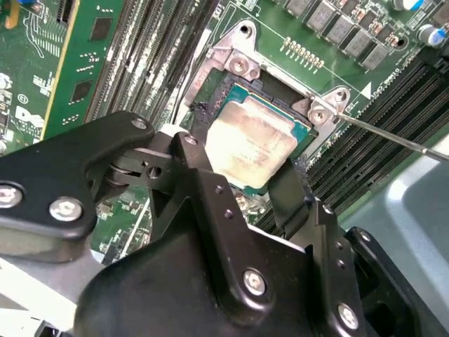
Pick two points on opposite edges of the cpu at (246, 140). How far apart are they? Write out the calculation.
Actual size ≈ 4.2 cm
Endpoints: (214, 121), (283, 162)
Apparent size = √((283 - 214)² + (162 - 121)²) = 80 px
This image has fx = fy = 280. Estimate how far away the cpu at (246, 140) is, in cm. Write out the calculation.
Distance from the camera = focal length × actual size / apparent size = 280 × 4.2 / 80 = 14.7 cm
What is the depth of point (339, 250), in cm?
9.2
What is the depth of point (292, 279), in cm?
7.8
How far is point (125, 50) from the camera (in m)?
0.125
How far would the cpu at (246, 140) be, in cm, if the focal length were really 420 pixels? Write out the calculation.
Distance from the camera = focal length × actual size / apparent size = 420 × 4.2 / 80 = 22.1 cm
